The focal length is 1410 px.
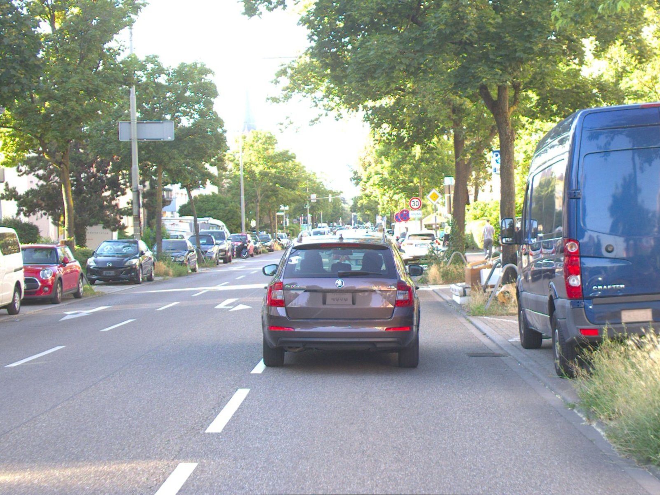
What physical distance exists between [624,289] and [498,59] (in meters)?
12.4

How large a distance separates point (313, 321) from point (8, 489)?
6.41m

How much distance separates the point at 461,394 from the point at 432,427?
7.33 ft

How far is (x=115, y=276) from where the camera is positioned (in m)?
45.7

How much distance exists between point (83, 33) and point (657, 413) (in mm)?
30457

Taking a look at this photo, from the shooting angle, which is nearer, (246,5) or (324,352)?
(324,352)

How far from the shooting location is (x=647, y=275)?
13033 mm

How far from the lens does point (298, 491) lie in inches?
328

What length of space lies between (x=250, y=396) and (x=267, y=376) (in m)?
1.65

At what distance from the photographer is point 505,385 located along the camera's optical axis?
14.1m

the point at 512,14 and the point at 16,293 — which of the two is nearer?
the point at 512,14

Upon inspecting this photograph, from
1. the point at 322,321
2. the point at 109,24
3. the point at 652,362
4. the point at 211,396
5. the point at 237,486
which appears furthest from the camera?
the point at 109,24

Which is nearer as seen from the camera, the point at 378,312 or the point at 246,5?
the point at 378,312

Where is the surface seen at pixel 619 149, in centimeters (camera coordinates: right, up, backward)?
(269, 91, -1311)

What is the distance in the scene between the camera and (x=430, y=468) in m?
9.12

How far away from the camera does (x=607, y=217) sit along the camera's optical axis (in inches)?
516

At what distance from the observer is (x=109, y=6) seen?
120ft

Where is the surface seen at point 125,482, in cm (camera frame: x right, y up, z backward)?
(-123, -141, -855)

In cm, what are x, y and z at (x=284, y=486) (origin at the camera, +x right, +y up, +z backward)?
(-27, -142, -845)

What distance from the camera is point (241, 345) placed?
1877cm

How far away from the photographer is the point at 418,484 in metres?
8.53

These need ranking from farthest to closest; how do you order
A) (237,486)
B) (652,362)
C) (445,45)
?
1. (445,45)
2. (652,362)
3. (237,486)

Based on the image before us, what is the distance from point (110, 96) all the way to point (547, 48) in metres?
16.2
